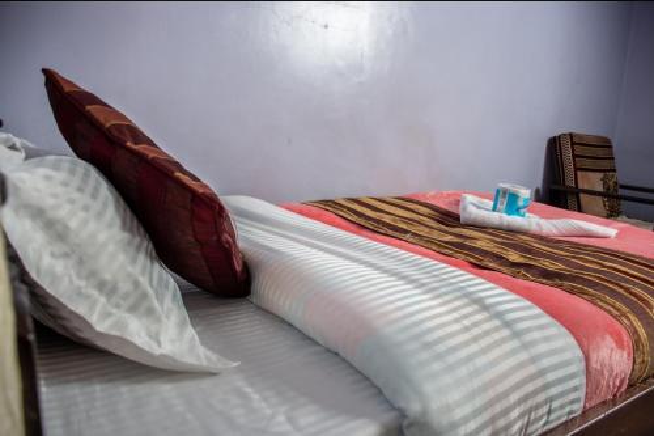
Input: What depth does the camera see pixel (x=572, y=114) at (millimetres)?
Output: About 2642 millimetres.
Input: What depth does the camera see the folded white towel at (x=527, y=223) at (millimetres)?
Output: About 1593 millimetres.
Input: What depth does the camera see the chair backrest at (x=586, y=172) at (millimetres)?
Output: About 2434 millimetres.
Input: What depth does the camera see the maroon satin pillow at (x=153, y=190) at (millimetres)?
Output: About 921 millimetres.
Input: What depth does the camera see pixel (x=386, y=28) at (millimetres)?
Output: About 2079 millimetres.
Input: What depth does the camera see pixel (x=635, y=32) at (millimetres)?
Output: About 2425 millimetres.
